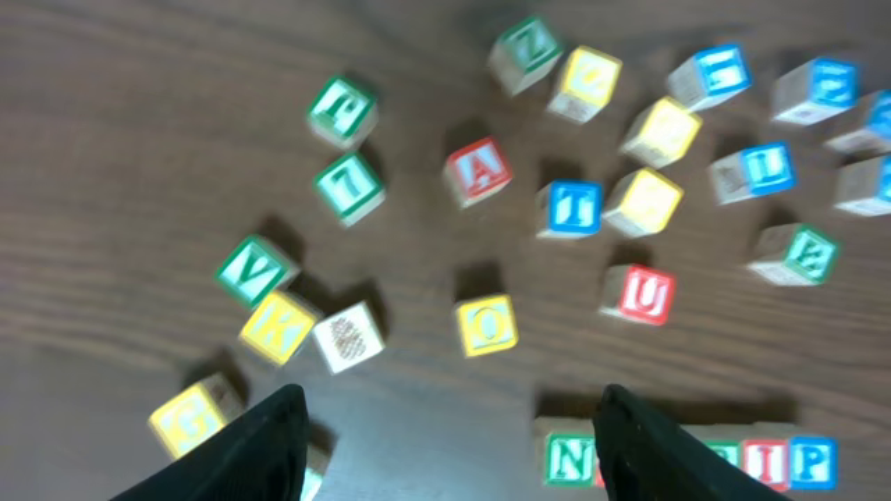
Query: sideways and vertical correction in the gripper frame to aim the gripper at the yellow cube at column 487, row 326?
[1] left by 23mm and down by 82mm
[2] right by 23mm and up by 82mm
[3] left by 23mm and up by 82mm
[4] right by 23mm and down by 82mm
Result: 4
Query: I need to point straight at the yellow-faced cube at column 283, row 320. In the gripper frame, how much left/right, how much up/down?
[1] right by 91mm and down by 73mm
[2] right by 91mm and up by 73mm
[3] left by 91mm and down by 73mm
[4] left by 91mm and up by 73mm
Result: 3
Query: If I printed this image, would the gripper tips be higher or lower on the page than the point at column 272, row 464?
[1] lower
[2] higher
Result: 2
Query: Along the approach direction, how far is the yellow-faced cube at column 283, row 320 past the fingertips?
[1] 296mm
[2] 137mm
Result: 2
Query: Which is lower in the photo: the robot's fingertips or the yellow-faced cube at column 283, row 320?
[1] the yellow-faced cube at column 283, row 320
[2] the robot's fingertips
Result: 2
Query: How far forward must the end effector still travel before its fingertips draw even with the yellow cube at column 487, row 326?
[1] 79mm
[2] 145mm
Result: 2
